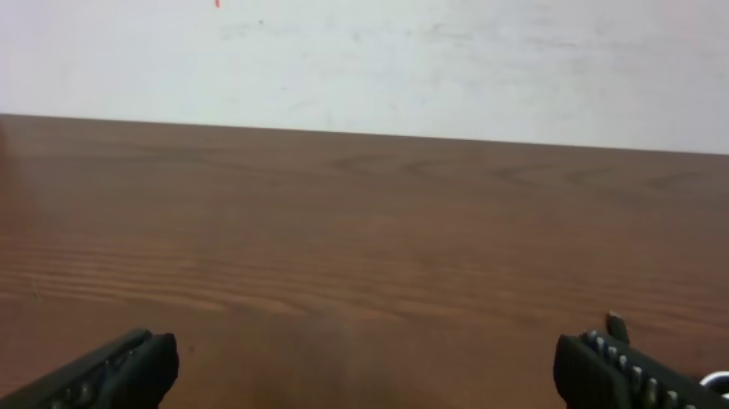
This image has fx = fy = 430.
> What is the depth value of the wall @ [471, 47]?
Its depth is about 539 millimeters.
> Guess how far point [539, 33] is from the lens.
525 millimeters from the camera.
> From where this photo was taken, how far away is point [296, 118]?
It's 600 millimeters away.
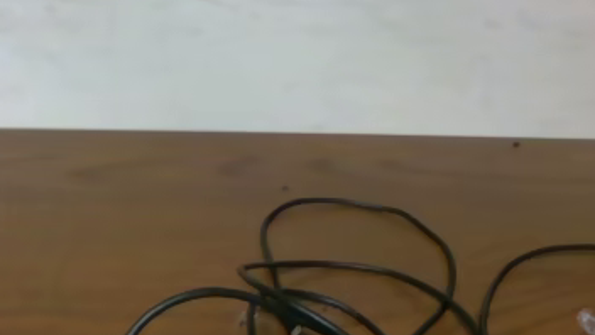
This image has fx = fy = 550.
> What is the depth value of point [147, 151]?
Its depth is about 554 millimeters.
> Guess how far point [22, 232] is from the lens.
415 millimeters from the camera.
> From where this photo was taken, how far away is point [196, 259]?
It's 400 millimeters away.
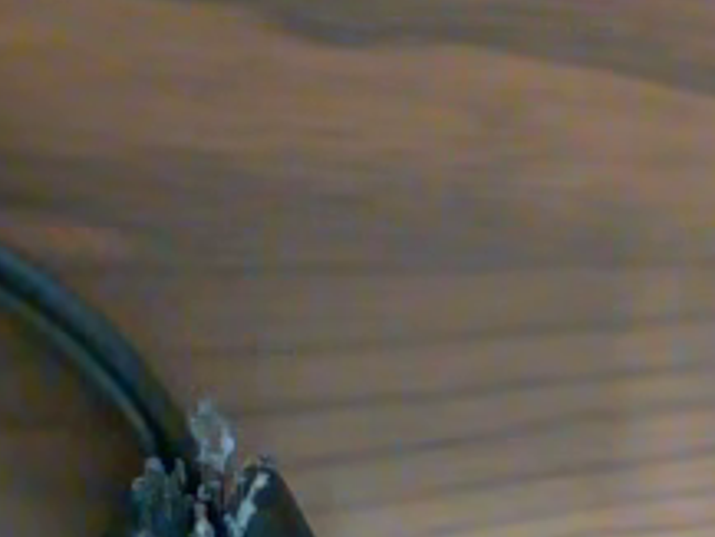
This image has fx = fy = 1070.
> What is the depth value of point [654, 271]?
Its depth is about 121 millimeters.
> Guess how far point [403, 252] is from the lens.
107 millimeters from the camera.
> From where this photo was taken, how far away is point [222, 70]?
It's 96 millimeters away.
